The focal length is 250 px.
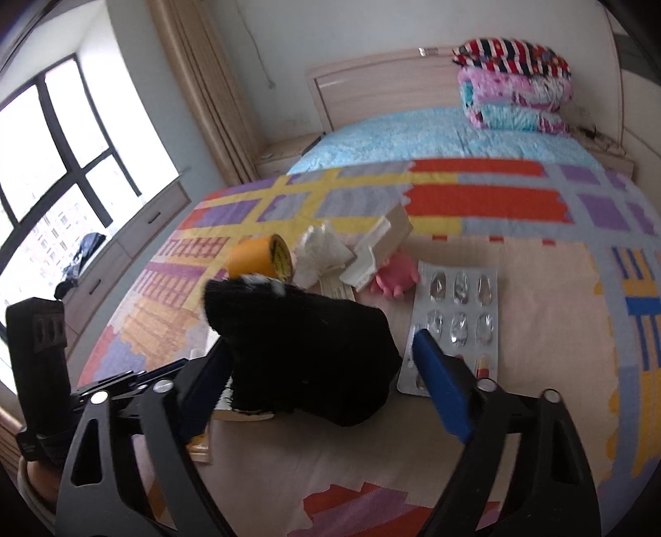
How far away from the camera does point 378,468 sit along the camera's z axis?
0.337ft

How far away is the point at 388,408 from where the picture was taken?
0.126 metres

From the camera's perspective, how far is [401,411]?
0.400ft

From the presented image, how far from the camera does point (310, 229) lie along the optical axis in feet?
0.647

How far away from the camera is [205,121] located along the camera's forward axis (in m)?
1.336

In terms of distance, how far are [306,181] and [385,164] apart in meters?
0.116

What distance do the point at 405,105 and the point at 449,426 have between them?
1.864 meters

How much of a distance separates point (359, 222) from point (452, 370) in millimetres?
190

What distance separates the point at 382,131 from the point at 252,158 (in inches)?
40.90

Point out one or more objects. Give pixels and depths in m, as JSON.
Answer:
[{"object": "pill blister pack", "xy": [459, 318], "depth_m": 0.147}, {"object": "pink toy", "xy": [393, 277], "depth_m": 0.165}, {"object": "black hat", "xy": [306, 351], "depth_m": 0.100}, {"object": "drawer bench", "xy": [131, 237], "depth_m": 1.115}]

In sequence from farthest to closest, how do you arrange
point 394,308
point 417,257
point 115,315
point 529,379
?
point 115,315, point 417,257, point 394,308, point 529,379

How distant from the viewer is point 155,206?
124.5cm

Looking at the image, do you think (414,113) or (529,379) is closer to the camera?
(529,379)

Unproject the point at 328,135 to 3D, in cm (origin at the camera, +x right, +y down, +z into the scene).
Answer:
(-1.0, -95.0, 161.8)

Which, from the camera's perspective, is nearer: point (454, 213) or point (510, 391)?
point (510, 391)

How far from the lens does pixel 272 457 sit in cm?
12.2

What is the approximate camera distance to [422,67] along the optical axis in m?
1.167

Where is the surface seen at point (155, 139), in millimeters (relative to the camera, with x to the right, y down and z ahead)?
(-1123, -840, 1187)
